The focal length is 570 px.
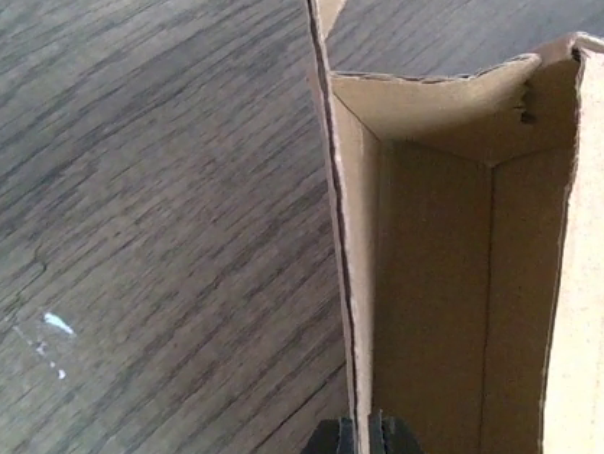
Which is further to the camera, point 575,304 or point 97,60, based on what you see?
point 97,60

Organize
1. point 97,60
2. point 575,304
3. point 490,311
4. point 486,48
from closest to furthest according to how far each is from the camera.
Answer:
point 575,304, point 490,311, point 97,60, point 486,48

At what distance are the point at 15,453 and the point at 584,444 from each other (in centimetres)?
18.0

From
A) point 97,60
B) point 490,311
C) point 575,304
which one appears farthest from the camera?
point 97,60

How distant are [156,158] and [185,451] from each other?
4.32 inches

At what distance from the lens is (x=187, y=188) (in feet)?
0.728

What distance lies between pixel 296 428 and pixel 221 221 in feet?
0.282

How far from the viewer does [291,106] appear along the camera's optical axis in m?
0.236

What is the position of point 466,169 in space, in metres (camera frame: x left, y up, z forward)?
(-0.061, 0.021, 0.206)

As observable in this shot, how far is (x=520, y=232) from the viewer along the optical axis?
183 millimetres

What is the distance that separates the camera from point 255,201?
0.228 metres

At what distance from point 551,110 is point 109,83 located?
6.22 inches

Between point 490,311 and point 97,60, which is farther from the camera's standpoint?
point 97,60

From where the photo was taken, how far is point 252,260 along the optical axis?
225 millimetres

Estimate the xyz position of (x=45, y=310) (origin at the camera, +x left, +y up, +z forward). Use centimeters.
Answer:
(8.9, -2.9, 20.5)

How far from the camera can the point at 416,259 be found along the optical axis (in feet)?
0.671

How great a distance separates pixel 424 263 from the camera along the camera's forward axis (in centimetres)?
20.5

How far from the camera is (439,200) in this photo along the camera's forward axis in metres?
0.207

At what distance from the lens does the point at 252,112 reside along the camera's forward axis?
0.232 m

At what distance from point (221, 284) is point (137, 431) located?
6.0cm

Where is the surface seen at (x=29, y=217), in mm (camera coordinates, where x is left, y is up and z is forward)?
(95, 3, 207)

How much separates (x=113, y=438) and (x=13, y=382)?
38 mm

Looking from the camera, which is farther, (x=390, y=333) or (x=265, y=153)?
(x=265, y=153)
